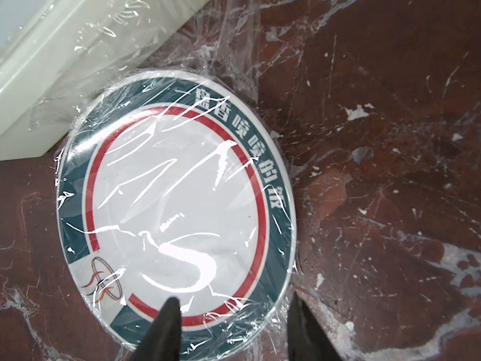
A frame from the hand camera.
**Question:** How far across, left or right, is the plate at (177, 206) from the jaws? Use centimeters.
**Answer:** left by 4.0

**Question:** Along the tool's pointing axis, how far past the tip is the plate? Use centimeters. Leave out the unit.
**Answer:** 10.3

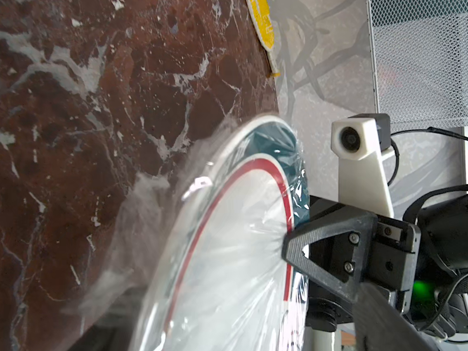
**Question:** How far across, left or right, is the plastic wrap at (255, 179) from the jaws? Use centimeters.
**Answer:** right by 0.3

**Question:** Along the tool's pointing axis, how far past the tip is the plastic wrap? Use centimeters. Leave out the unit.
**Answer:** 5.3

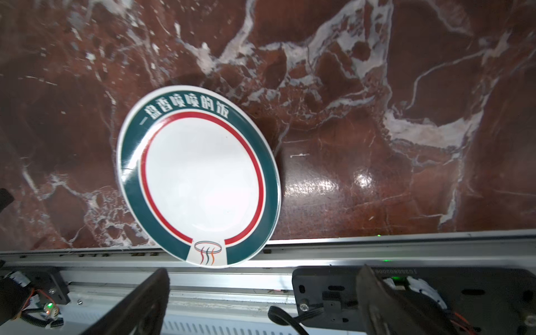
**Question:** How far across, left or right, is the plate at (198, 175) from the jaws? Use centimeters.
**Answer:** left by 7.2

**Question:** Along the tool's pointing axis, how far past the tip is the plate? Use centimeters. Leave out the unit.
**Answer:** 12.0

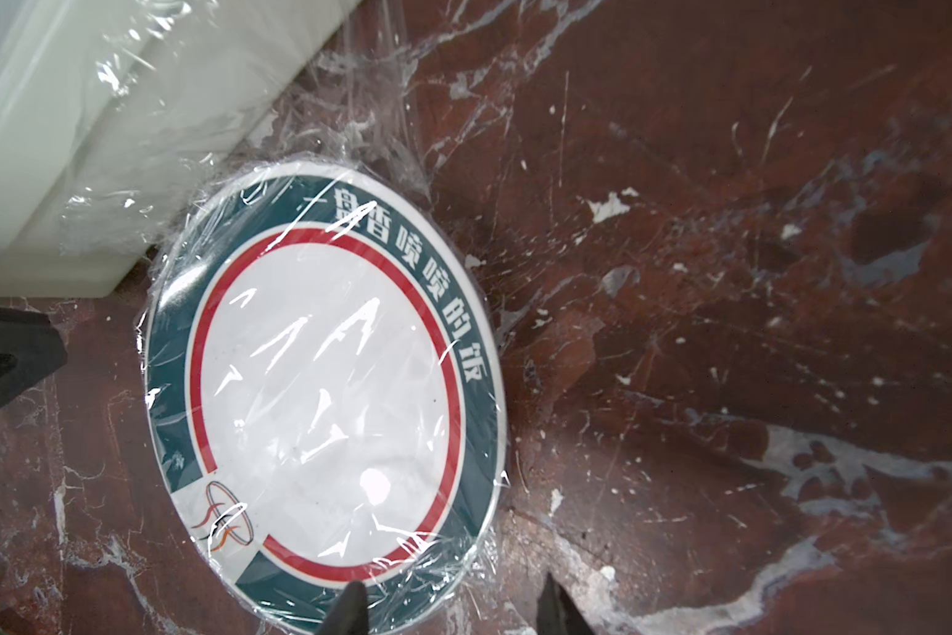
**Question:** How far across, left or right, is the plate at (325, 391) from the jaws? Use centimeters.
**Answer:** left by 5.6

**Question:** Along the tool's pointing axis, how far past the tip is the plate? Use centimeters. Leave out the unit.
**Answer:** 9.6

